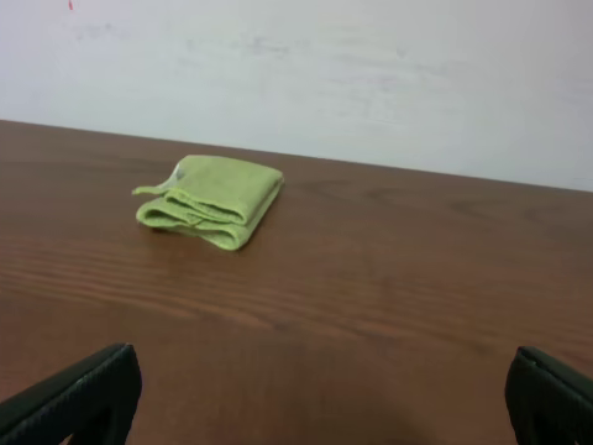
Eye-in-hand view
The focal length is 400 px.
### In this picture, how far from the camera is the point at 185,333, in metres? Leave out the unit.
0.318

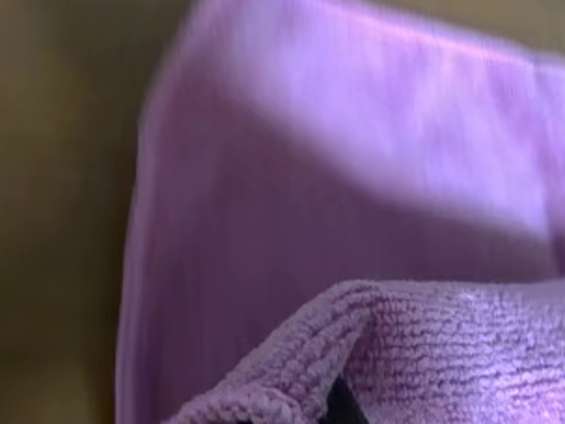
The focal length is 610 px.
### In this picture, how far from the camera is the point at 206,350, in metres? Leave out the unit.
0.154

